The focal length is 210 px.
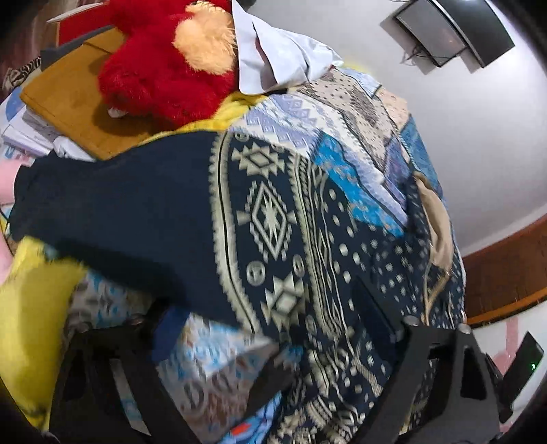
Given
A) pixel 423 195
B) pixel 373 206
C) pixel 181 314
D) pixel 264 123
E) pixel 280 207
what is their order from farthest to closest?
1. pixel 423 195
2. pixel 373 206
3. pixel 264 123
4. pixel 280 207
5. pixel 181 314

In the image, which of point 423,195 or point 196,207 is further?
point 423,195

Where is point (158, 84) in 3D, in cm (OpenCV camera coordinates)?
(-12.2, -14.2, 16.3)

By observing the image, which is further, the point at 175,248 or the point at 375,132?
the point at 375,132

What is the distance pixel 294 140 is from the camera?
0.680ft

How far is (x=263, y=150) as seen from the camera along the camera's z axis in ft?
0.553

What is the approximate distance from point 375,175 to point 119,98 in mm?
383

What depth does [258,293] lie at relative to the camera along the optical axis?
0.120 m

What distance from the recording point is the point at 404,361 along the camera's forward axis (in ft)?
0.163

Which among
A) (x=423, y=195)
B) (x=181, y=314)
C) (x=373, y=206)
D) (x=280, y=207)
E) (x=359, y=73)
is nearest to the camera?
(x=181, y=314)

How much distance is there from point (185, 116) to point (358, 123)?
32.6cm

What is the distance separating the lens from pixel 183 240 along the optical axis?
0.108 metres

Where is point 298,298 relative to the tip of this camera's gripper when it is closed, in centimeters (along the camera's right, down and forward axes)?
(1.7, 1.8, 0.4)

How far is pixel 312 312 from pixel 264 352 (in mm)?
48

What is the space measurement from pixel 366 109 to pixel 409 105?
41.12 inches

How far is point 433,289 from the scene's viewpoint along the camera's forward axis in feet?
0.927

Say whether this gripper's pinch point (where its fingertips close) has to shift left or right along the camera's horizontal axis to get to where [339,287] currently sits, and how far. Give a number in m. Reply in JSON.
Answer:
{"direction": "right", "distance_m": 0.060}

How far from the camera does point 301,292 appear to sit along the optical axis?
13.8 centimetres

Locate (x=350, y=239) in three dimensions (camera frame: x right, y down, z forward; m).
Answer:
(0.078, 0.021, 0.205)

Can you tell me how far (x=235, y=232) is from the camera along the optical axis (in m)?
0.126

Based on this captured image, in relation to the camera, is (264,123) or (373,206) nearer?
(264,123)

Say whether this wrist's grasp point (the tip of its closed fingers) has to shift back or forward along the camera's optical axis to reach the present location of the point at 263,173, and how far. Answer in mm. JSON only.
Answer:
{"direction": "forward", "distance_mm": 25}

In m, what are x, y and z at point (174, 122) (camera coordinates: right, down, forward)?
(-0.115, -0.112, 0.204)

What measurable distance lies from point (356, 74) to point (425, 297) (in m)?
0.566

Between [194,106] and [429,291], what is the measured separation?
1.509ft

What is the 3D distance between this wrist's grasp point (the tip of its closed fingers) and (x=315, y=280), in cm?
3.9

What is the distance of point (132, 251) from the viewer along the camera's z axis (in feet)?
0.284
